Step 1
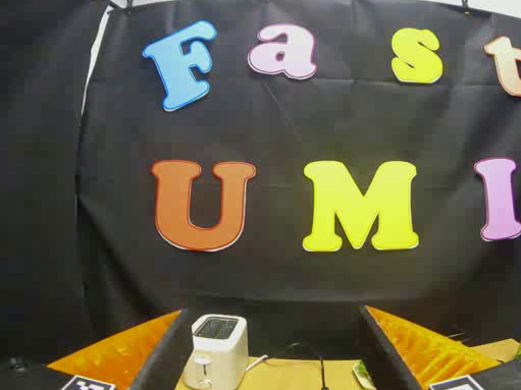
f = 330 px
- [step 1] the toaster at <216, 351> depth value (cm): 57
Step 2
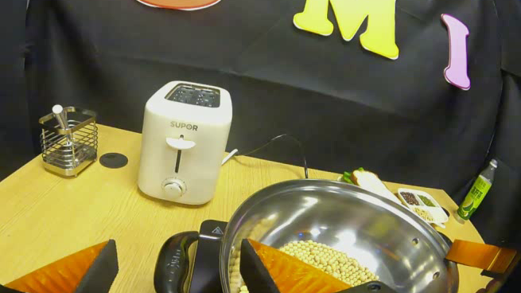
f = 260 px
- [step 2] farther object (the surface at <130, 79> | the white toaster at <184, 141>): surface at <130, 79>
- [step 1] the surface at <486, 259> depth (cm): 77
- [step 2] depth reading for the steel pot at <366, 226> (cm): 30
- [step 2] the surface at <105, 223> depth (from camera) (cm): 25
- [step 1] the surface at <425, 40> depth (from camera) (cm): 88
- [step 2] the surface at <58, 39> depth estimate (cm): 41
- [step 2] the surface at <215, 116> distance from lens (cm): 31
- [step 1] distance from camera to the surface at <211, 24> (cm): 99
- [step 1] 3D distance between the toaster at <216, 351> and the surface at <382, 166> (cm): 70
